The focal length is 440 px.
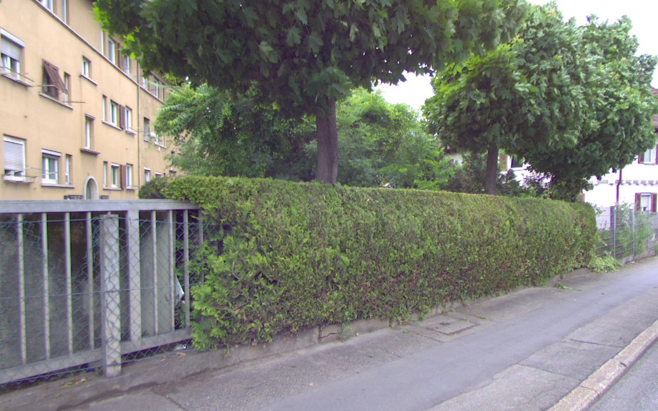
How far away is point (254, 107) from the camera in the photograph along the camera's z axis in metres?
5.18

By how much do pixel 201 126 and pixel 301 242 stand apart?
8.44 m

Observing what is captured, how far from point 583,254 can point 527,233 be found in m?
3.74

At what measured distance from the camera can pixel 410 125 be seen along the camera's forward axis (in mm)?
12767

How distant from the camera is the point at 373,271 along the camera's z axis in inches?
193

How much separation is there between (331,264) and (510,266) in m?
4.29

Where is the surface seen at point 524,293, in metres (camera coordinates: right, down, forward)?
(3.29, 1.43, 7.76)

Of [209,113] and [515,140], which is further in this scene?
[209,113]

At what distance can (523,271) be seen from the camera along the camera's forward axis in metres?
8.03

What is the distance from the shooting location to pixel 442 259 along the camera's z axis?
590 cm

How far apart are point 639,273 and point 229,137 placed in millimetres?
11101

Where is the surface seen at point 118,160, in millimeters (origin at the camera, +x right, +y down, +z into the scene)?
(-10545, -2161, 21642)

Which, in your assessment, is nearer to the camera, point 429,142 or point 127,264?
point 127,264

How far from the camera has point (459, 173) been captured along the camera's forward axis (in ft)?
43.9

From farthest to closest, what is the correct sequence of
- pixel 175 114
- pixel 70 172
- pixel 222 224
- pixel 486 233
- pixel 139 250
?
pixel 70 172 > pixel 175 114 > pixel 486 233 > pixel 222 224 > pixel 139 250

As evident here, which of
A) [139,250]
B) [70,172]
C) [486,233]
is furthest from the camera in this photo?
[70,172]

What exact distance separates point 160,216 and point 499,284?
578 centimetres

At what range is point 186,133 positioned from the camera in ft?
39.5

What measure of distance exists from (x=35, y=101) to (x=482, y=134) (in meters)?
13.9

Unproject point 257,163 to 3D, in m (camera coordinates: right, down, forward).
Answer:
(-2.01, -1.13, 12.40)

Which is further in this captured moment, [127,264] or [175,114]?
[175,114]

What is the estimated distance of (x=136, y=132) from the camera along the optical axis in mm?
24130

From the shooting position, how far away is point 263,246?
3.81 meters
